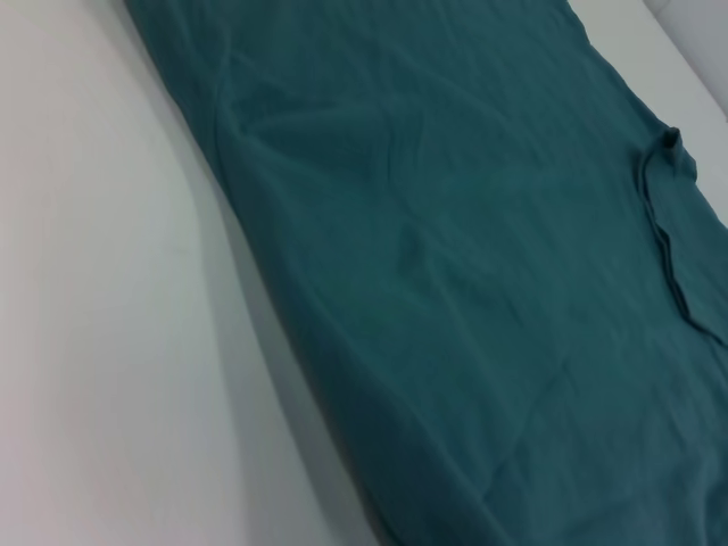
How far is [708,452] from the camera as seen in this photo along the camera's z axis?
35.0 cm

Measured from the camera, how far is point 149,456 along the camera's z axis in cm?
18.0

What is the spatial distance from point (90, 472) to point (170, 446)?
22 mm

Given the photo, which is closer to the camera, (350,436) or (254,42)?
(350,436)

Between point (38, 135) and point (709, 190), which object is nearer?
point (38, 135)

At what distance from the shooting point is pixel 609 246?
0.42m

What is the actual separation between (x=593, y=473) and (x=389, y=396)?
0.354 feet

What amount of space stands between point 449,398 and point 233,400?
0.275 feet

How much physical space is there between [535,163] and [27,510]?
34.0 centimetres

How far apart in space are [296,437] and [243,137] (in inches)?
4.61

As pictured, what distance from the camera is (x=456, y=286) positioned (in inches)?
11.61

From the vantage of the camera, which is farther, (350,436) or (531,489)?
(531,489)

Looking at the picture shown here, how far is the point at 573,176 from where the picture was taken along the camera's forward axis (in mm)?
442

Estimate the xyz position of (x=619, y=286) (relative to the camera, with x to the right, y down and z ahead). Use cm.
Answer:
(14.9, 0.5, 39.5)

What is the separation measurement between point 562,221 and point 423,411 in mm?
199

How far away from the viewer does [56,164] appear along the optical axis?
0.21m

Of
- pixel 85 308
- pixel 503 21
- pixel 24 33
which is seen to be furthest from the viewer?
pixel 503 21

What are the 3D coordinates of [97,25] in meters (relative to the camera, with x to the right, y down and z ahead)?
(-0.097, -0.095, 0.263)

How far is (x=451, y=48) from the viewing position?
0.44 m

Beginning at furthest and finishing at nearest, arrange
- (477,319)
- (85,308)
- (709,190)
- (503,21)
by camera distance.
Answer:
1. (709,190)
2. (503,21)
3. (477,319)
4. (85,308)

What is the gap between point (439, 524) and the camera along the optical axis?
0.692 feet

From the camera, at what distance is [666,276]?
44.3 cm

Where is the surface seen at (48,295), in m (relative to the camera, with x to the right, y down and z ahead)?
(-0.083, 0.005, 0.189)
